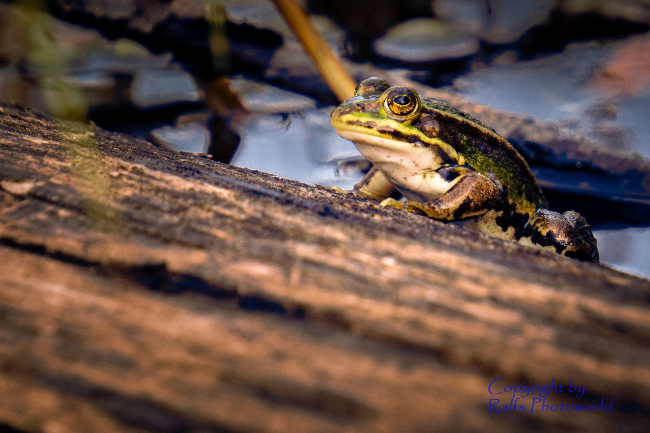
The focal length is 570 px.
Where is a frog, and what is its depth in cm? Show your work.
Pixel: (452, 170)
Endpoints: (339, 106), (596, 253)
Apparent size = √((596 - 339)² + (253 - 106)²) = 296 px
True size ≈ 7.2 cm
Distance from the camera = focal length × true size / apparent size = 570 × 7.2 / 296 = 13.9 cm
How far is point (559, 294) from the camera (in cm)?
8.8
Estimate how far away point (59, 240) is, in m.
0.088
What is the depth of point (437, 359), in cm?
7.7
